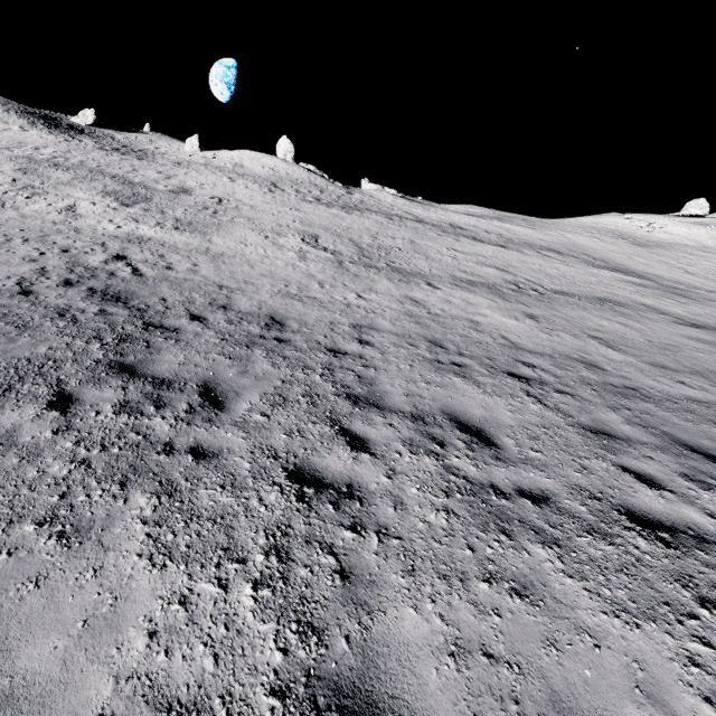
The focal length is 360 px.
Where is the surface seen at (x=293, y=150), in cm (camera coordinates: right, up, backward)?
(-884, 2851, -4919)

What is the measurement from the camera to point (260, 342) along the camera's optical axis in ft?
25.9

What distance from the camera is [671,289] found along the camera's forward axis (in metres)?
23.4

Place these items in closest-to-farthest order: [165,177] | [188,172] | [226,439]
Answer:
[226,439]
[165,177]
[188,172]

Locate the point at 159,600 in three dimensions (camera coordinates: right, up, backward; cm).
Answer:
(-155, -190, -280)

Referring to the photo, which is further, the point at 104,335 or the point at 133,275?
the point at 133,275

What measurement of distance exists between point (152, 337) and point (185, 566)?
5.54m

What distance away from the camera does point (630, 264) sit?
30.6 m

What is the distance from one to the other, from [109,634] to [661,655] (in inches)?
169

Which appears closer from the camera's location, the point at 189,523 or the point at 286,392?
the point at 189,523

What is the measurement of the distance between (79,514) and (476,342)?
8.99 m

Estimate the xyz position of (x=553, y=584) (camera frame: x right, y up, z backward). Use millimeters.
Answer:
(1841, -2137, -3377)

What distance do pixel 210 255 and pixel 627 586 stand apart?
52.8ft

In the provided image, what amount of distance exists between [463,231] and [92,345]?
30610mm

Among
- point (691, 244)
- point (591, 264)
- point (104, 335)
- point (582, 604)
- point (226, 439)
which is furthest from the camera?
point (691, 244)

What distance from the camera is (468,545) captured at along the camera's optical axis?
367 cm

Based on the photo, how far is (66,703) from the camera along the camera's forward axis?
86.9 inches

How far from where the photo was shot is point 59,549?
306 centimetres

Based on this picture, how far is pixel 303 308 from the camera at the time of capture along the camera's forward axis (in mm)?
10766

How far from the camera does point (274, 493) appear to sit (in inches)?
156

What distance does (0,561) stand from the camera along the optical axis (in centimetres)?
291

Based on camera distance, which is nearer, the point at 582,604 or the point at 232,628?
the point at 232,628

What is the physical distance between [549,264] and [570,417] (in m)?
21.2
